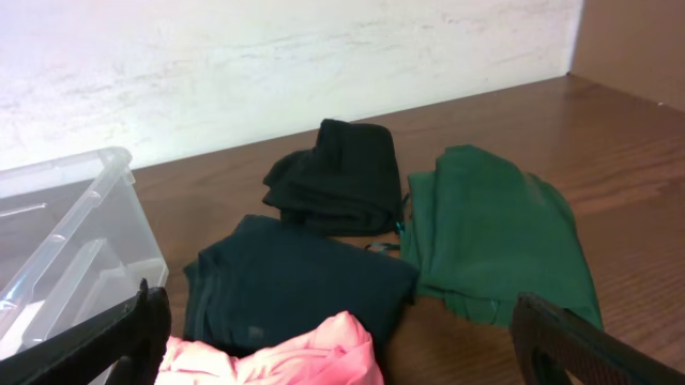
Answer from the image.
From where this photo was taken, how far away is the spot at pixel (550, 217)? 0.275 m.
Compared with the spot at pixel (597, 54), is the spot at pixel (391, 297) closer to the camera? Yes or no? Yes.
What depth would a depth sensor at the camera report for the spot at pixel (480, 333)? 0.256 m or so.
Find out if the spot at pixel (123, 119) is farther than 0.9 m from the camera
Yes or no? No.
